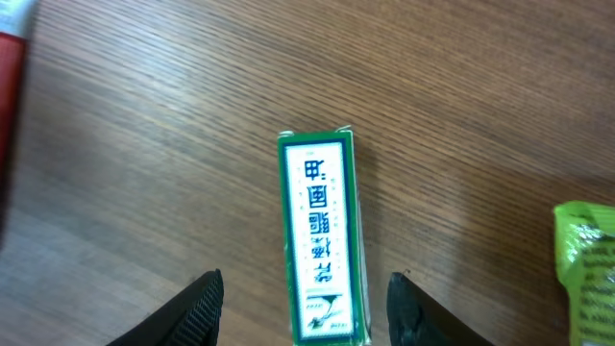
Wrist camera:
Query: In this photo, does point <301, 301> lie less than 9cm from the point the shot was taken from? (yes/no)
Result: No.
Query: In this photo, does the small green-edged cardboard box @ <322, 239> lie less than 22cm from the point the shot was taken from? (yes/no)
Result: Yes.
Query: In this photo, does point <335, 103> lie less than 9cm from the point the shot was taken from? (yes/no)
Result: No.
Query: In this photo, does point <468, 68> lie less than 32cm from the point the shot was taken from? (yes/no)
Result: Yes.
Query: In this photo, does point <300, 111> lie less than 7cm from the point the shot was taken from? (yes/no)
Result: No.
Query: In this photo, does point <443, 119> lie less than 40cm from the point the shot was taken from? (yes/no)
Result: Yes.
